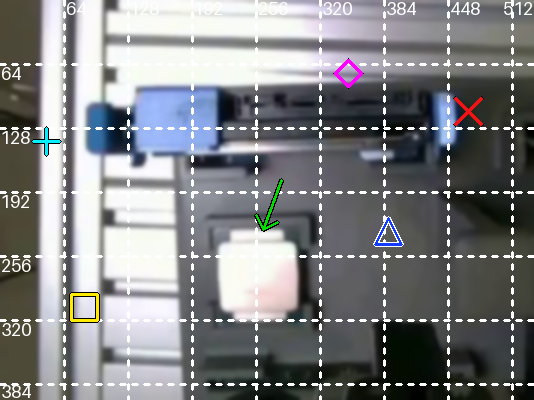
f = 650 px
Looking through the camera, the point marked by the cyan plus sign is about 38.5 cm away.
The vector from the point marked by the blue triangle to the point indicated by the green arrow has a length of 6.8 cm.
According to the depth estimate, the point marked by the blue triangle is 35.1 cm from the camera.
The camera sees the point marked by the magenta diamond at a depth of 35.6 cm.
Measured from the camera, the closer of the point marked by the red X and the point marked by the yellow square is the point marked by the red X.
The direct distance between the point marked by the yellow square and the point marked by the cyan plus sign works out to 9.8 cm.
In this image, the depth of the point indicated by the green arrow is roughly 35.1 cm.
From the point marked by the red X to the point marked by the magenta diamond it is 7.0 cm.
